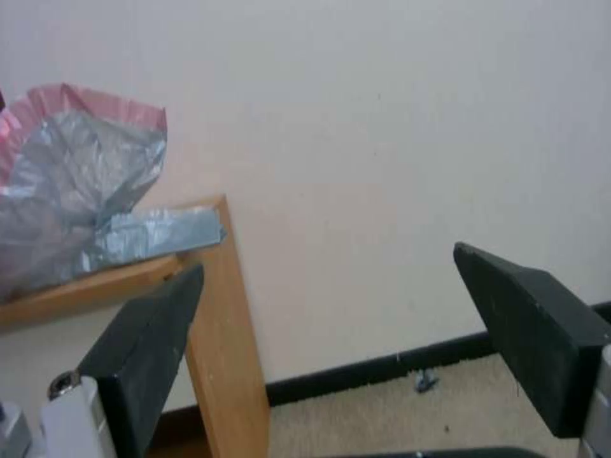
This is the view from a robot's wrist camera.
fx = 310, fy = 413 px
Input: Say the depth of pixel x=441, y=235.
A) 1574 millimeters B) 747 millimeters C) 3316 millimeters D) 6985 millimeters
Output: B) 747 millimeters
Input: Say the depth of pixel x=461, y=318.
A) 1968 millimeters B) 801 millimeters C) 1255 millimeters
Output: B) 801 millimeters
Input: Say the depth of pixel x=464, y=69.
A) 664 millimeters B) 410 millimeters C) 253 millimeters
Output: A) 664 millimeters
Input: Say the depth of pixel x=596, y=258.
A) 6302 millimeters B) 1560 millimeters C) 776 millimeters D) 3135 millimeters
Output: C) 776 millimeters
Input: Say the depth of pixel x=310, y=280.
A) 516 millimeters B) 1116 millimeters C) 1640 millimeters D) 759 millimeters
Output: D) 759 millimeters
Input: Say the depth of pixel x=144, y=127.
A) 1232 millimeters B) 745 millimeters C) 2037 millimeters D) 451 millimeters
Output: D) 451 millimeters
